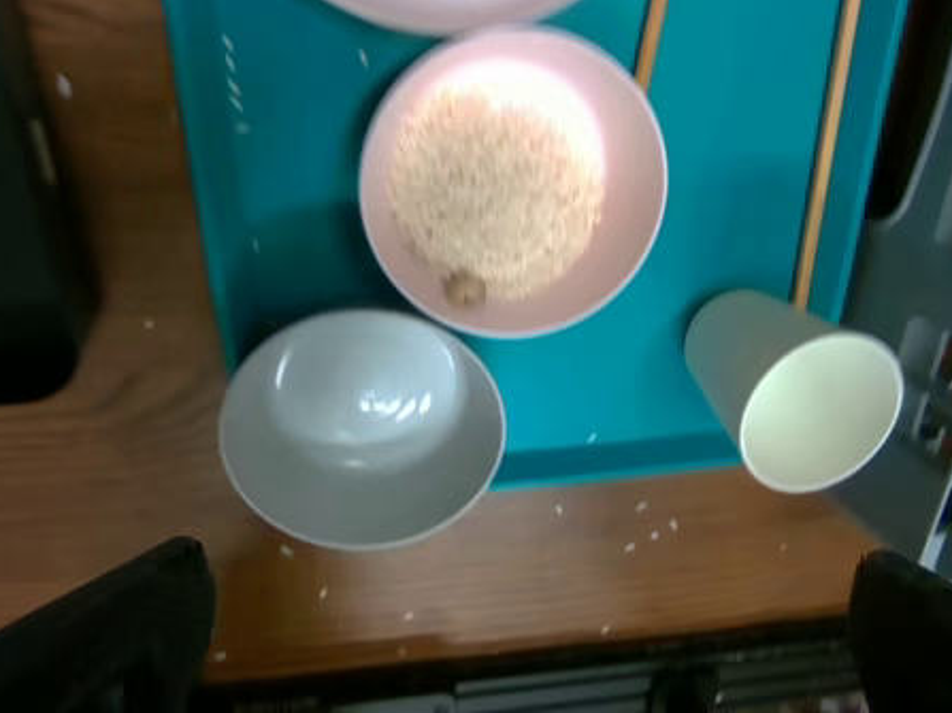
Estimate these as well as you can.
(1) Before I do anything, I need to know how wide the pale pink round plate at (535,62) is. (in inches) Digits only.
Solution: 4.7
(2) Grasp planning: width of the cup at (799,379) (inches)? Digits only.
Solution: 3.8
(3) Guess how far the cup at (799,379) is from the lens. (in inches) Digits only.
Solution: 11.5
